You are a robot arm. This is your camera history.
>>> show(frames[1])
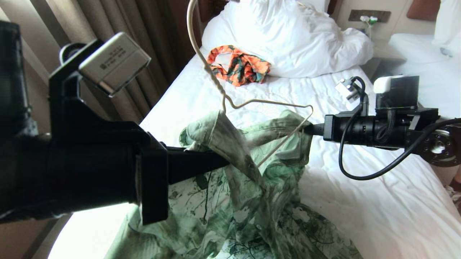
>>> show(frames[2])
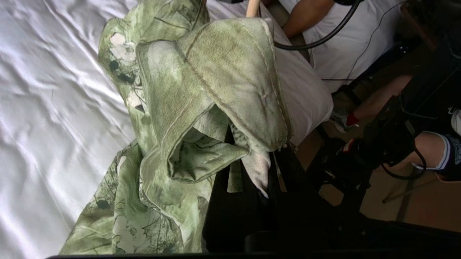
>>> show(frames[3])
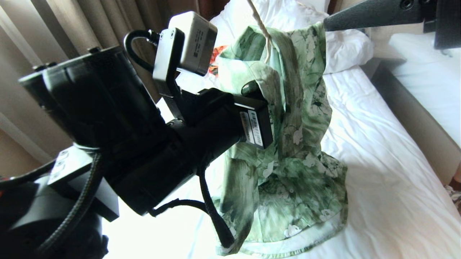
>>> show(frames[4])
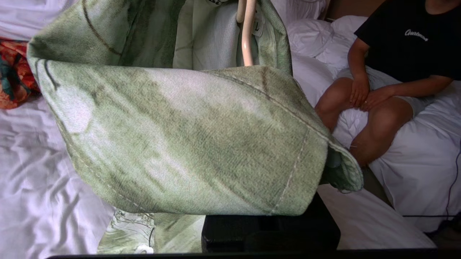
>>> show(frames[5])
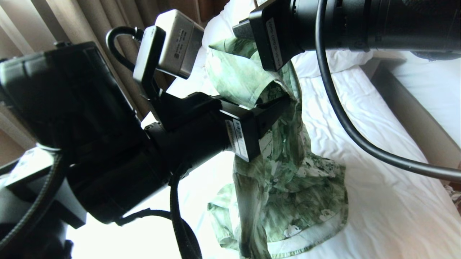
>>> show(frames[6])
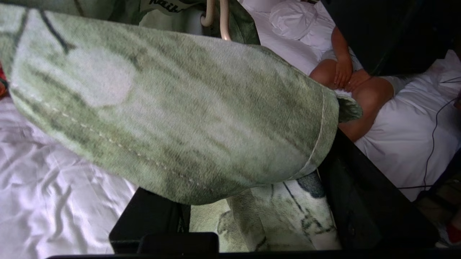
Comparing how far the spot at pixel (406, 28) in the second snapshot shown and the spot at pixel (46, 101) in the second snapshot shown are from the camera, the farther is the spot at pixel (406, 28) in the second snapshot shown.
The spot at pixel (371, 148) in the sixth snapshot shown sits 1.172m from the camera.
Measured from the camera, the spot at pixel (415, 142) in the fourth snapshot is 1.007m away.
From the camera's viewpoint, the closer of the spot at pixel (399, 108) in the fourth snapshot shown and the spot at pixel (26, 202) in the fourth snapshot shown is the spot at pixel (26, 202) in the fourth snapshot shown.
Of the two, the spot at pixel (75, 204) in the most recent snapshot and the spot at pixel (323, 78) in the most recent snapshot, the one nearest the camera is the spot at pixel (75, 204) in the most recent snapshot.
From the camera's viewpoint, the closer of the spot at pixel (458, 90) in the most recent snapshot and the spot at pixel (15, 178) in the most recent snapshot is the spot at pixel (15, 178) in the most recent snapshot.
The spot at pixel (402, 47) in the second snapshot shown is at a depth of 1.102m.
